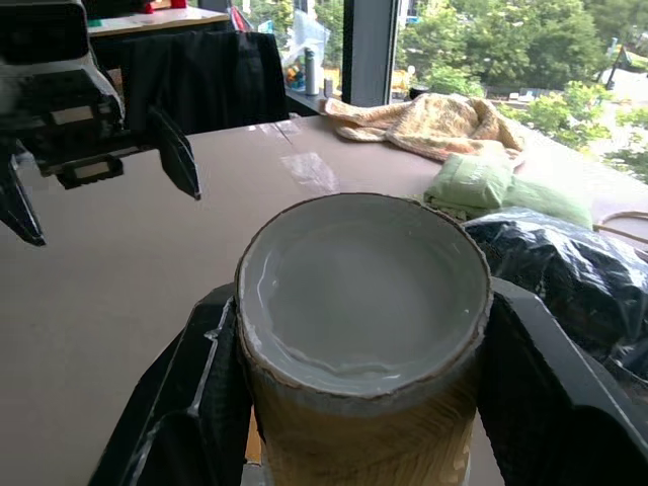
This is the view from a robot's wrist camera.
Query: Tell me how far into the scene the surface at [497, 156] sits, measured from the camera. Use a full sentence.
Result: From where the picture was taken, the surface at [497, 156] is about 48.1 centimetres away.
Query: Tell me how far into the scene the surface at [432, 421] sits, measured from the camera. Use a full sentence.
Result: From where the picture was taken, the surface at [432, 421] is about 7.0 centimetres away.
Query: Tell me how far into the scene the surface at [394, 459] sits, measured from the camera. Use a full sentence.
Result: From where the picture was taken, the surface at [394, 459] is about 7.2 centimetres away.
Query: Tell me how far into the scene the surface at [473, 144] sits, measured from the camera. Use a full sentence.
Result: From where the picture was taken, the surface at [473, 144] is about 53.4 centimetres away.
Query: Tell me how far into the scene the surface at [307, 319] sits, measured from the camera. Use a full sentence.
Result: From where the picture was taken, the surface at [307, 319] is about 7.5 centimetres away.
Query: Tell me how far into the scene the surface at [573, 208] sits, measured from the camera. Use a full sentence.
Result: From where the picture was taken, the surface at [573, 208] is about 35.3 centimetres away.
